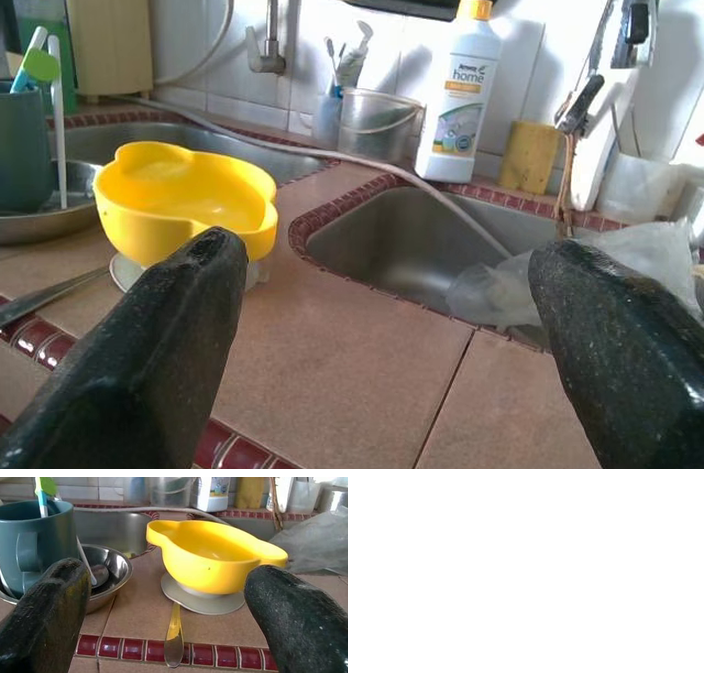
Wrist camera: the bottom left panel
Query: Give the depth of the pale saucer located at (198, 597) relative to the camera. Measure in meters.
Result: About 0.273 meters from the camera.
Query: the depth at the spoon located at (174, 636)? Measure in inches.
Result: Maybe 9.0 inches.
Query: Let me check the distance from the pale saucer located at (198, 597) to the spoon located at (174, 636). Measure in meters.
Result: Around 0.059 meters.
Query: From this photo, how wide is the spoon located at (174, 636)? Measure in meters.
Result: Just about 0.014 meters.
